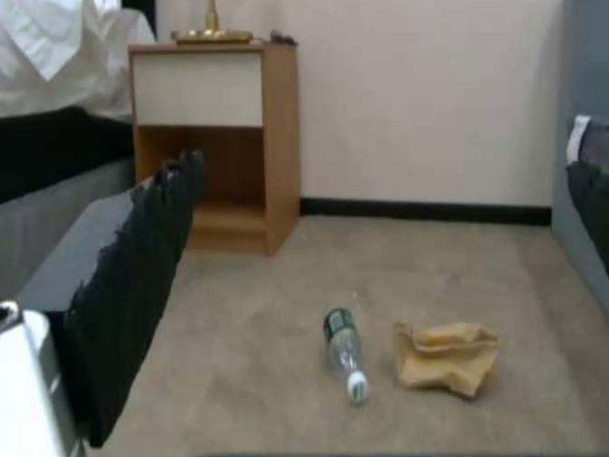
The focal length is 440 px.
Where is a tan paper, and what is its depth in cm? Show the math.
Location: (452, 357)
Edge pixels: (395, 349), (494, 364)
Size in pixels = √((494 - 395)² + (364 - 349)²) = 100 px
Actual size ≈ 17.0 cm
Distance = focal length · actual size / size in pixels = 440 · 17.0 / 100 = 74.8 cm
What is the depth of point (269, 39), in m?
1.484
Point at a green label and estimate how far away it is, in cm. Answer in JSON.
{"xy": [337, 320], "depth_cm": 81.4}
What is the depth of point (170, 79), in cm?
119.5
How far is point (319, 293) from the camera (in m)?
1.056
